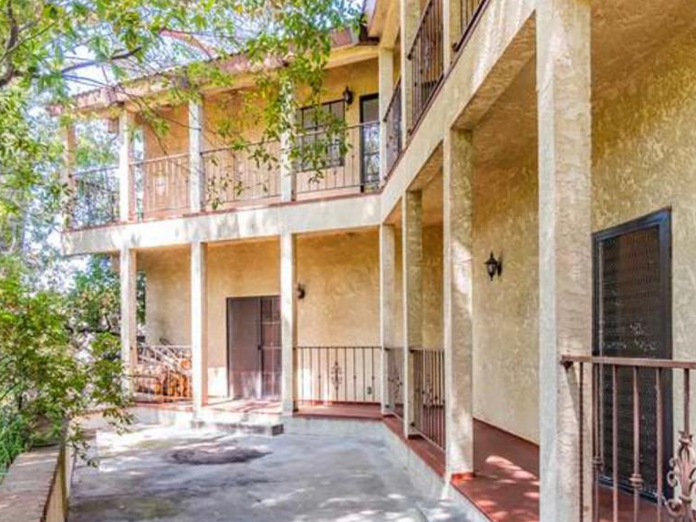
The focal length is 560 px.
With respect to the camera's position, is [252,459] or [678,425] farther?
[252,459]

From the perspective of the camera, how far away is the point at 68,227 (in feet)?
39.9

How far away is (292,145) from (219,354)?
6.41 m

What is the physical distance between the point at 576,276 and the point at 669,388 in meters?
1.83

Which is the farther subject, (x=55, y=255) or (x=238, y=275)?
(x=55, y=255)

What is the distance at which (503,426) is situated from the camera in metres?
7.12

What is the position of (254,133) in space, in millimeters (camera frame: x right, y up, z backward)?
(-1936, 2608, -11542)

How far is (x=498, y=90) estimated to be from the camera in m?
3.99

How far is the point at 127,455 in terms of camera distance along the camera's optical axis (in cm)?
770

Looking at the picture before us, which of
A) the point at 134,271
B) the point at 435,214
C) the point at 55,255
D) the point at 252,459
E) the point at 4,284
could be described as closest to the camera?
the point at 4,284

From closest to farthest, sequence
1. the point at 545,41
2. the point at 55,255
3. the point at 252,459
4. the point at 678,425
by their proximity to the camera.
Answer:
1. the point at 545,41
2. the point at 678,425
3. the point at 252,459
4. the point at 55,255

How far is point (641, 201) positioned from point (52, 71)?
488 centimetres

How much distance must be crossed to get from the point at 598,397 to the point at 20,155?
22.8ft

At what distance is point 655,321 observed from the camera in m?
4.06

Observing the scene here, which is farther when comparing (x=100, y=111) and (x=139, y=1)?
(x=100, y=111)

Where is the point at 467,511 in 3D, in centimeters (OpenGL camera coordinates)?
(91, -191, -417)

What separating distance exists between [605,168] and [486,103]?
1299mm

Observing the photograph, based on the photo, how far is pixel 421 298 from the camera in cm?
669

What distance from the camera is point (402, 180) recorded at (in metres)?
7.03

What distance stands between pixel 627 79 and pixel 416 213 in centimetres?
283

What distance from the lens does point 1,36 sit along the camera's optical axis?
15.4 ft

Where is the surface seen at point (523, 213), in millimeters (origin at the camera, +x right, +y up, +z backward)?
(2014, 546, -6471)

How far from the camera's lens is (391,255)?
8.62 m
